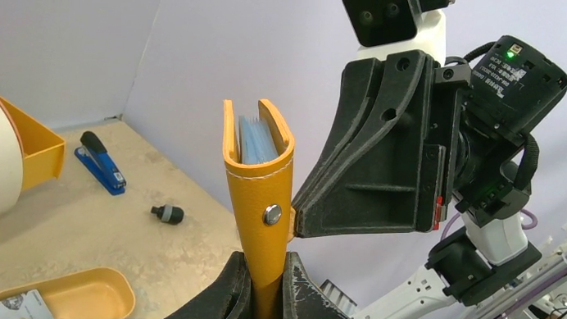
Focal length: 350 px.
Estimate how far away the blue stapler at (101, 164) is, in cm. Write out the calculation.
Real span: about 14.9 cm
Edge pixels: (80, 138), (123, 192)
Span in the image = sqrt((123 - 80)^2 + (192 - 138)^2) = 69 px
Depth = focal length * real span / span in the image = 350 * 14.9 / 69 = 75.6 cm
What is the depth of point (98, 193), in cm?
73.6
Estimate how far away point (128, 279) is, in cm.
63.0
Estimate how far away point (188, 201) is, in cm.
86.6
